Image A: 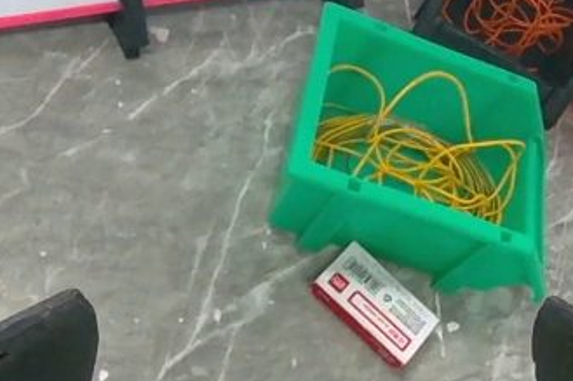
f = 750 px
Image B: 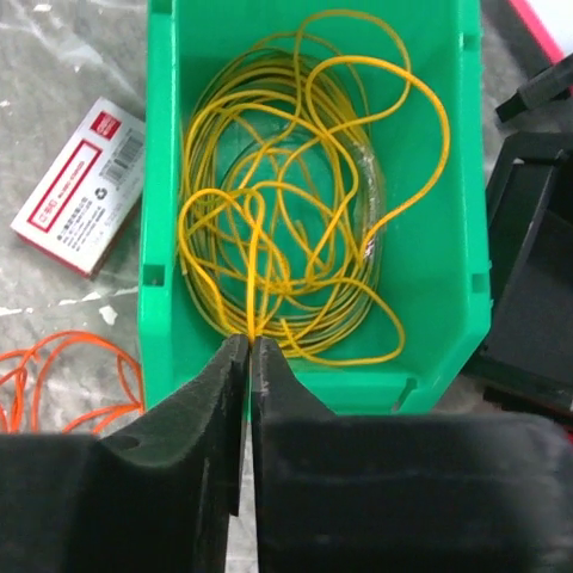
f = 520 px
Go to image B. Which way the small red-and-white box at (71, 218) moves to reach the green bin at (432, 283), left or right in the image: right.
